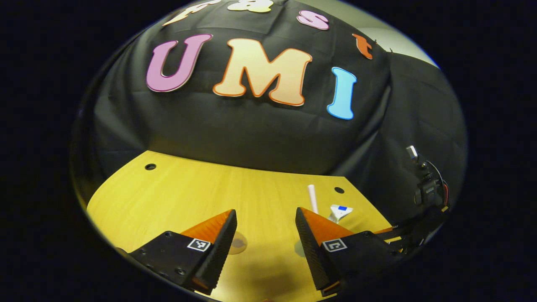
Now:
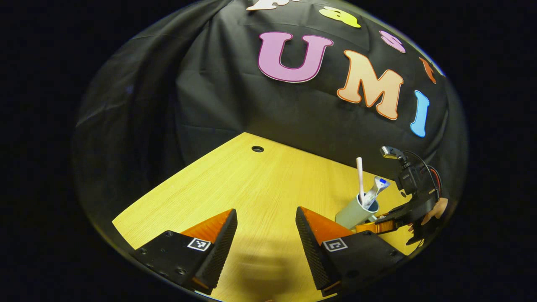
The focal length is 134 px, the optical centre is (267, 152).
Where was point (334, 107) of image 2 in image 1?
[215, 106]
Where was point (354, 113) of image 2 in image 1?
[242, 107]
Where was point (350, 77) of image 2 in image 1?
[230, 68]
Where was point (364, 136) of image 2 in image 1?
[263, 131]
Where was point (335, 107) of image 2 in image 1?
[217, 106]
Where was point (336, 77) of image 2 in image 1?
[215, 73]
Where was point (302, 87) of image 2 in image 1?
[181, 94]
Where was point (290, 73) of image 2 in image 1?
[168, 81]
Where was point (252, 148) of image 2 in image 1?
[146, 167]
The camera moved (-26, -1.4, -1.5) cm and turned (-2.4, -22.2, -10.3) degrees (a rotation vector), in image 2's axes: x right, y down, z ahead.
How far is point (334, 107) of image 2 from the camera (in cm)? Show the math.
In image 1: (215, 106)
Lens distortion: too large to triangulate
Estimated depth ≈ 49.2 cm
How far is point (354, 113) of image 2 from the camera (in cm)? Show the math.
In image 1: (242, 107)
Lens distortion: too large to triangulate
Estimated depth ≈ 48.1 cm
